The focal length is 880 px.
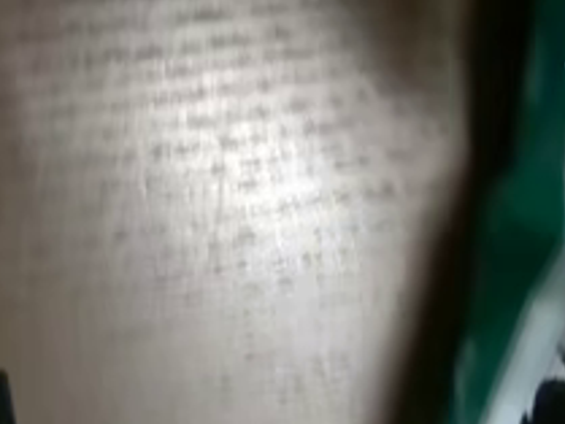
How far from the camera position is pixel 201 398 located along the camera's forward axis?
137mm

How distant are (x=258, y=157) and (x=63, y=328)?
0.04 metres

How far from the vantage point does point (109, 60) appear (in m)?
0.10

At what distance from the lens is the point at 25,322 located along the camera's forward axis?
0.400 feet

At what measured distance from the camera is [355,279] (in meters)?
0.13

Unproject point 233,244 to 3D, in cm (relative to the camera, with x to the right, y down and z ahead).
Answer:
(-0.7, 0.4, 12.0)

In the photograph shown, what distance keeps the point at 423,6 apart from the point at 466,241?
0.128 feet

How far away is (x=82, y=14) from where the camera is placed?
0.10 m

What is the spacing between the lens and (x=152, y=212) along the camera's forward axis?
0.11 m

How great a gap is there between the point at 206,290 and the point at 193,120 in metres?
0.03

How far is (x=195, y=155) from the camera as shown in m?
0.11

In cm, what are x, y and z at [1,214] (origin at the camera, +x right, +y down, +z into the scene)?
(-3.5, 0.0, 11.0)

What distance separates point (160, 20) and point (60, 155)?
0.02 m

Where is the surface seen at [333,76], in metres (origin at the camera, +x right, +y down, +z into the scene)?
(0.006, -0.017, 0.106)

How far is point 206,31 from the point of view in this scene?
0.325ft

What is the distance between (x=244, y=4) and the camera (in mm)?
98

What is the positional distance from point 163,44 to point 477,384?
0.06 metres
